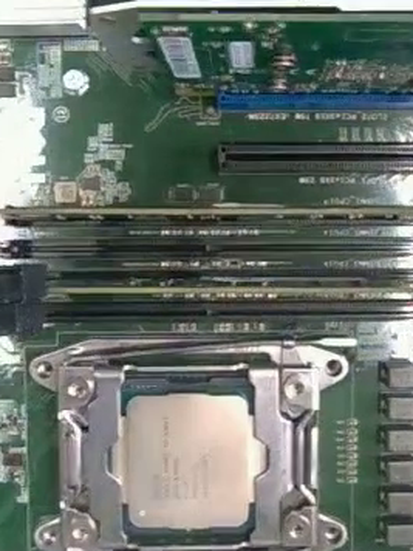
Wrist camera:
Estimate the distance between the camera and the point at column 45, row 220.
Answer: 20.0 cm
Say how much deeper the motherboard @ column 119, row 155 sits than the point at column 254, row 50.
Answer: 5.6 cm
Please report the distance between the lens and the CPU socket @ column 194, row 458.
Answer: 19.6 cm
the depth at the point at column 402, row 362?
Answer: 19.5 cm
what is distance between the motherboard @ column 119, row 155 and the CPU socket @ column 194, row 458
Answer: 10.0 cm
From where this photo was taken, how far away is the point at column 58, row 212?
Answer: 19.9 cm
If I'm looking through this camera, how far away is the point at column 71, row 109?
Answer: 19.9 cm
